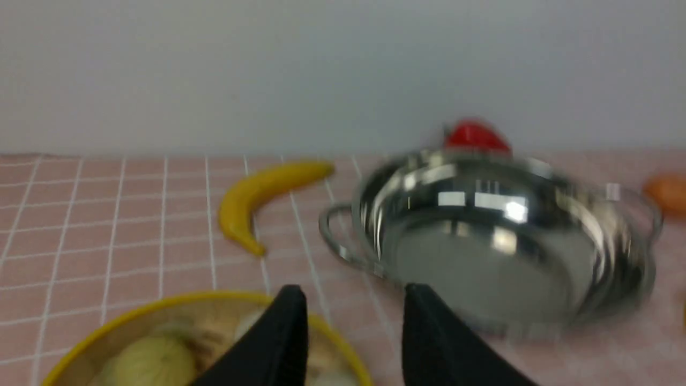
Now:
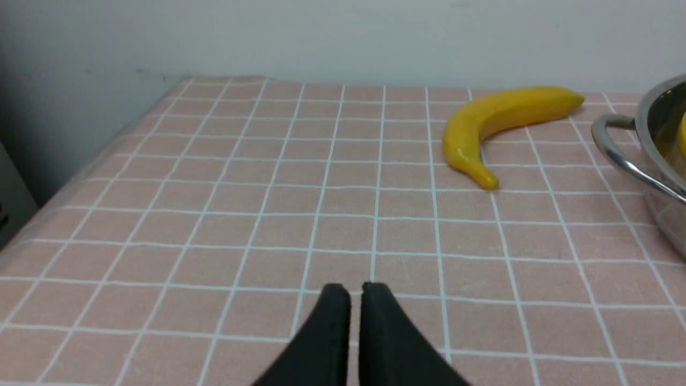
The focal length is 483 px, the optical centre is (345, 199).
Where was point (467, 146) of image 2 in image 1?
[238, 222]
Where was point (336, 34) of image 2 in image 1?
[110, 111]
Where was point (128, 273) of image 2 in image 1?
out of view
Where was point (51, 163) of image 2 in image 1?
out of view
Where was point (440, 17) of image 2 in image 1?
[209, 96]
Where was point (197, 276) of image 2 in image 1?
out of view
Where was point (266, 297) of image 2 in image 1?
out of view
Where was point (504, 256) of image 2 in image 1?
hidden
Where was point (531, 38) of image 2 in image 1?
[289, 110]
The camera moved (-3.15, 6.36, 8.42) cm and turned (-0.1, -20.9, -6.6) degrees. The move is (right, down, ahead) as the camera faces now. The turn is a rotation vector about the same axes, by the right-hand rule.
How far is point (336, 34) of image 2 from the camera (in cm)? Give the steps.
Same point in image 1: (110, 111)
Lens distortion: small
Corrected for the turn = (110, 111) rotated by (0.1, 20.9, 6.6) degrees = (312, 104)
Disparity in y = 104 - 34 = 70 px
Pixels from centre = 104 - 199 = -95 px
Depth = (focal length × move down - pixels from centre × move ahead) / disparity = (483 × 6.36 - (-95) × 8.42) / 70 = (3071.88 - (-799.9)) / 70 = 3871.78 / 70 = 55.3 cm
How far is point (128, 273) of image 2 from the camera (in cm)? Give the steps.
Same point in image 1: out of view, so can't triangulate
Depth by eye ≈ 32.8 cm
